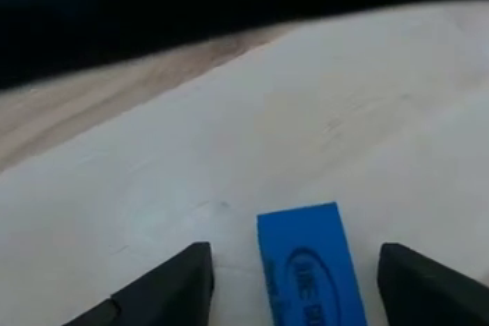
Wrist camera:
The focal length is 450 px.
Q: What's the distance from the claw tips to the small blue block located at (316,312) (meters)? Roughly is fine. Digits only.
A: 0.02
